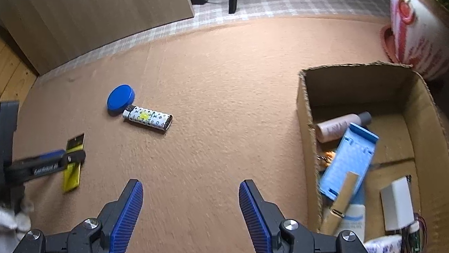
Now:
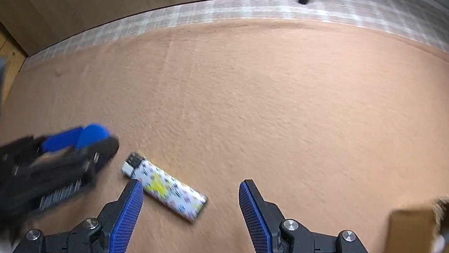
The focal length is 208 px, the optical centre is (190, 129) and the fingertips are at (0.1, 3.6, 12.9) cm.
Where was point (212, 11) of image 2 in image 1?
[175, 28]
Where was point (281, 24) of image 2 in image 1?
[215, 27]
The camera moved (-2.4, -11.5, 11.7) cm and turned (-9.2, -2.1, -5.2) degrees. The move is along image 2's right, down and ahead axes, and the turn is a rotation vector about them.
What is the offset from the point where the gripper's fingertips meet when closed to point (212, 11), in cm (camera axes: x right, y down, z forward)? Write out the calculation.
In image 1: (175, 28)
Lens distortion: large, but it mostly cancels out here
Corrected for the turn = (175, 28) rotated by (9.2, 2.1, 5.2) degrees = (193, -18)
Disparity in y = -18 - 11 = -29 px
Pixels from centre = -18 - 129 = -147 px
Depth = (focal length × move down - pixels from centre × move ahead) / disparity = (208 × (-11.5) - (-147) × 11.7) / (-29) = (-2392 - (-1719.9)) / (-29) = -672.1 / (-29) = 23.2 cm
Right of the camera ≈ 2.8 cm
Down from the camera ≈ -14.8 cm
Offset = (right, down, depth) - fingertips = (2.8, -14.8, 23.2) - (0.1, 3.6, 12.9) = (2.7, -18.4, 10.3) cm
Between the fingers? no
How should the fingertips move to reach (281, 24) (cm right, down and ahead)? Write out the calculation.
In image 1: (215, 27)
Lens distortion: too large to triangulate
Depth ≈ 19.2 cm
Right of the camera ≈ 10.0 cm
Down from the camera ≈ -11.6 cm
Offset = (right, down, depth) - fingertips = (10.0, -11.6, 19.2) - (0.1, 3.6, 12.9) = (9.9, -15.2, 6.3) cm
Between the fingers? no
